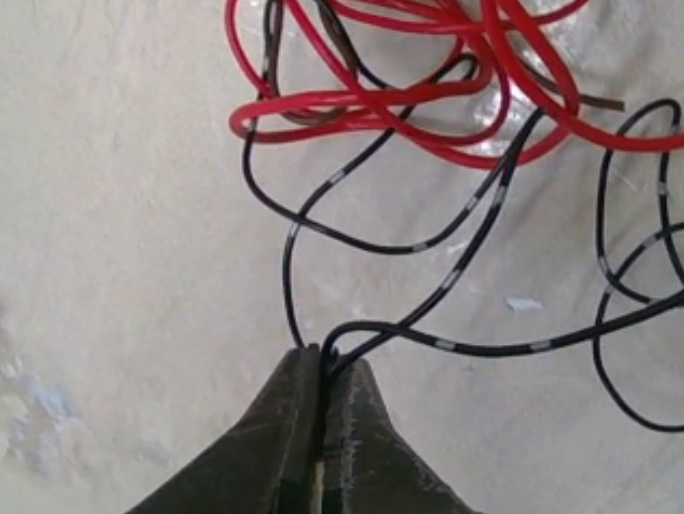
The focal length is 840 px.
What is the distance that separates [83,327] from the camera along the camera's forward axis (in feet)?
0.870

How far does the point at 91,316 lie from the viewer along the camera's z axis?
262mm

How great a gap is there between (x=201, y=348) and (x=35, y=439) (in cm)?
9.3

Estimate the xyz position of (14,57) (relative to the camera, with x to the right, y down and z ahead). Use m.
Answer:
(-0.093, -0.057, 0.240)

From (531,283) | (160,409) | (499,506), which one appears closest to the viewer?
(531,283)

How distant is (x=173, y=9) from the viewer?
0.682 feet

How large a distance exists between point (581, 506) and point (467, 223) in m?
0.075

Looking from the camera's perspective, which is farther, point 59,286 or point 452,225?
point 59,286

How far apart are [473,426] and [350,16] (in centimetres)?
10.3

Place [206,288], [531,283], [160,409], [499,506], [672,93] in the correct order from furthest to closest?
[160,409] → [206,288] → [499,506] → [531,283] → [672,93]

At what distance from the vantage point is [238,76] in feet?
0.676

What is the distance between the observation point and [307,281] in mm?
218

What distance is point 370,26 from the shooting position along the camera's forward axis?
18.5 cm

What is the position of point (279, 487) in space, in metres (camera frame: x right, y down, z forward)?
(-0.006, 0.024, 0.088)

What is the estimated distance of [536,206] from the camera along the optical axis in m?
0.181

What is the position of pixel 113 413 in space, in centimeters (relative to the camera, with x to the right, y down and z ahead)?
(-7.3, 5.0, 27.3)

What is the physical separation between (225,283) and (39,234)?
0.068 metres

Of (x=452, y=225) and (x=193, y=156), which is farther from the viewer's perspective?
(x=193, y=156)

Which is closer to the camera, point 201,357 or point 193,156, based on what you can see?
point 193,156

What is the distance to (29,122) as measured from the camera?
0.246 meters

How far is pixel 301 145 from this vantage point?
0.670ft

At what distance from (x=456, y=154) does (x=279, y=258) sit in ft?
0.201
